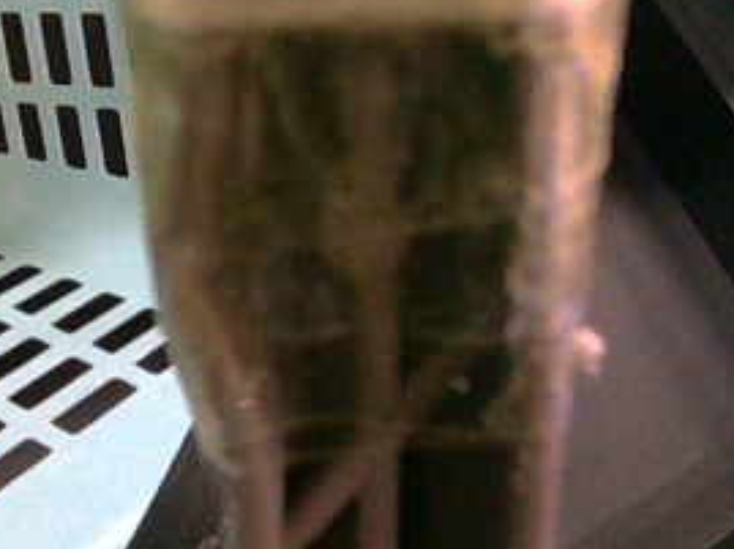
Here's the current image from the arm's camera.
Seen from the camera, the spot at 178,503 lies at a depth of 7 cm.
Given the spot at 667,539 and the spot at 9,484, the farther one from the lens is the spot at 667,539.
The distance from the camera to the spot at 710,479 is 64 cm.
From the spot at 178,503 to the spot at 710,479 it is 61 cm.
